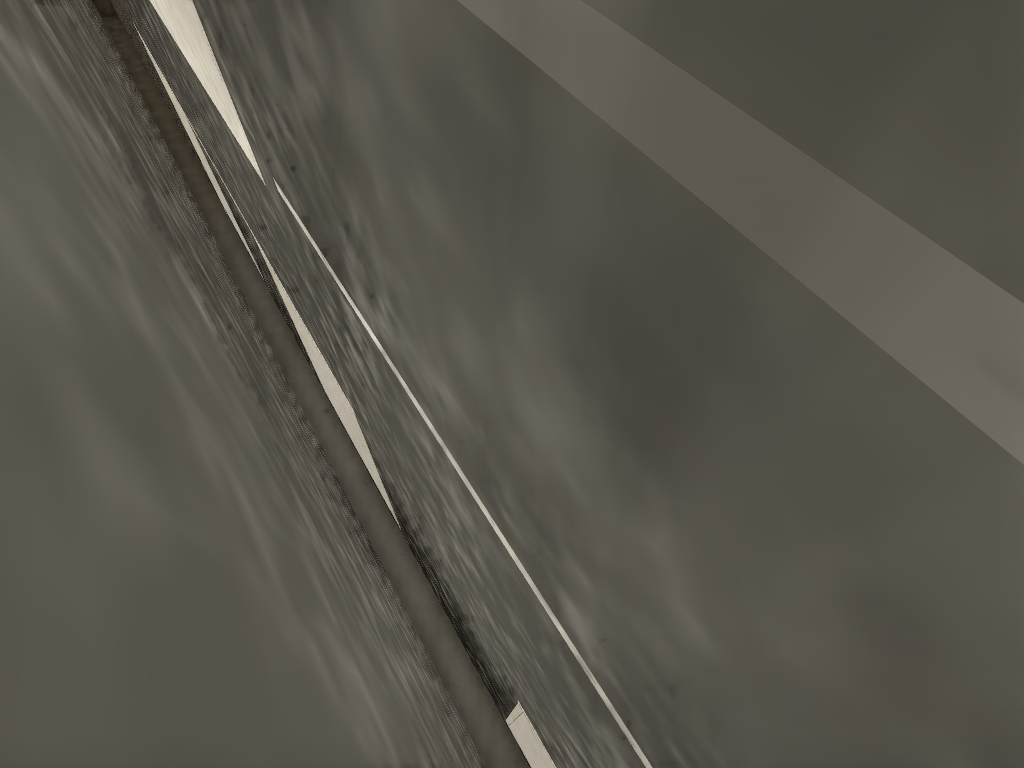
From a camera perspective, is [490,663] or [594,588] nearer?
[594,588]

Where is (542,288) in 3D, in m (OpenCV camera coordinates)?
(0.009, -0.027, 0.157)

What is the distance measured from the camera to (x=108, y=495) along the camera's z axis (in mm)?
81

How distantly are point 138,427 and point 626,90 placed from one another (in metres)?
0.11

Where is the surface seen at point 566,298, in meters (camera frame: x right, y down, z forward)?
(0.014, -0.023, 0.148)

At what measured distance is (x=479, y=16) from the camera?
12.4 cm

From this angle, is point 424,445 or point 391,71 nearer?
point 391,71

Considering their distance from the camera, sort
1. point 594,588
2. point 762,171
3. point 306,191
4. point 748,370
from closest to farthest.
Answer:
point 762,171, point 748,370, point 594,588, point 306,191

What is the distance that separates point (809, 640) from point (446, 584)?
40.54 inches

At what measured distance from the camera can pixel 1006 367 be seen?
6.4 centimetres

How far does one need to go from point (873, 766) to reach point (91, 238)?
235 mm

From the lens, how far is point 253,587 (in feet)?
0.43

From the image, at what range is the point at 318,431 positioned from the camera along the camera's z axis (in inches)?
81.70

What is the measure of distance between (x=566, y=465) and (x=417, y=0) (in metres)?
0.15

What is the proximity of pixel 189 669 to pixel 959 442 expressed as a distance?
0.11m

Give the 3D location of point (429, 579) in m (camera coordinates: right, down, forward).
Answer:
(-0.241, 0.571, 1.623)

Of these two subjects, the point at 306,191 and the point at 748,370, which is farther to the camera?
the point at 306,191

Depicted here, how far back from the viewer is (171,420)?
13.7 centimetres

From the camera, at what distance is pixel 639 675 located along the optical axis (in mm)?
245

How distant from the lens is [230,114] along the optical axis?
2.075ft

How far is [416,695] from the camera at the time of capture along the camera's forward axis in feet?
1.45

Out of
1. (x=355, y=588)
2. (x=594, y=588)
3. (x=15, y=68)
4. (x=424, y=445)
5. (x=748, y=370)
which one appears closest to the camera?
(x=748, y=370)

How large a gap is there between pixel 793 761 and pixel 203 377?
0.775 feet
